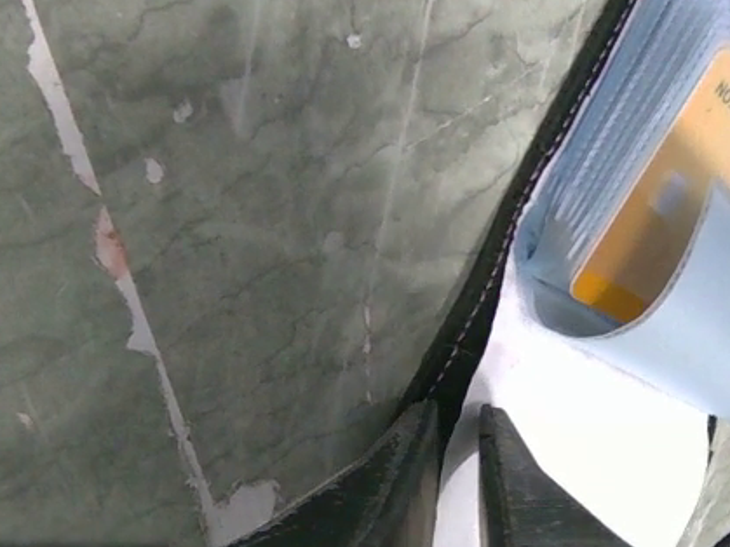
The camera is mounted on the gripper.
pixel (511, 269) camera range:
6 in
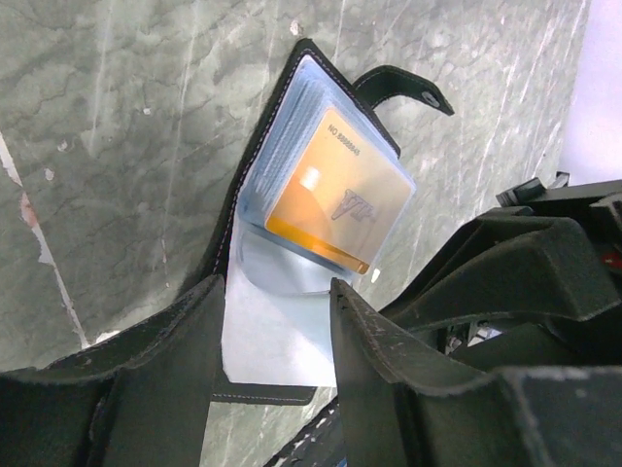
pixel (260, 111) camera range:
7 in
